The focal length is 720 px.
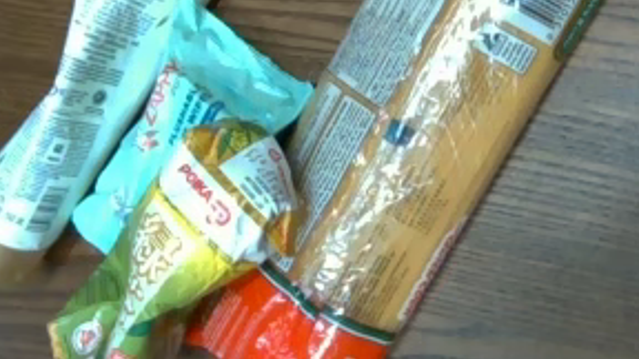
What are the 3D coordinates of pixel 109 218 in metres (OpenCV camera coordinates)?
(-0.101, 0.018, 0.355)

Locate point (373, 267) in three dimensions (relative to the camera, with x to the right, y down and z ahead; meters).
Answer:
(0.022, 0.034, 0.285)

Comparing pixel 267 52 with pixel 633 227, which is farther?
pixel 267 52

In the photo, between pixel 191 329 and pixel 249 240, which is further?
pixel 191 329

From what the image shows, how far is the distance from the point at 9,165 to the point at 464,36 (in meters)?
0.213

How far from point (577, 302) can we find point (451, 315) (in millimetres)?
52

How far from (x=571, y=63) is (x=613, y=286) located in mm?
90

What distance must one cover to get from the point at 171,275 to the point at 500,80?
141 mm

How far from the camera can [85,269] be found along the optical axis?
38.3cm

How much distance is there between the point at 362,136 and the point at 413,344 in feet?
0.316

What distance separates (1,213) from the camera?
34.0 centimetres

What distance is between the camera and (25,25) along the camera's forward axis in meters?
0.399

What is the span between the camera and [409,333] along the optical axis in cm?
31.3

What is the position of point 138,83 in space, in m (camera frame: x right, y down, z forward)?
(-0.084, -0.046, 0.337)

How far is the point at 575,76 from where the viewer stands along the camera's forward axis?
28.3 cm

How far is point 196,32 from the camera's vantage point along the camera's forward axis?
33.0cm

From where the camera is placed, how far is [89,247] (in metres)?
0.382

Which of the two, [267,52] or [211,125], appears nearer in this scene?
[211,125]

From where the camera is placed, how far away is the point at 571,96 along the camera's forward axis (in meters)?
0.284

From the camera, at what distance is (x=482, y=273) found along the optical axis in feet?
0.986

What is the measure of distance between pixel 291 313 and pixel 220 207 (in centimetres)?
5.9
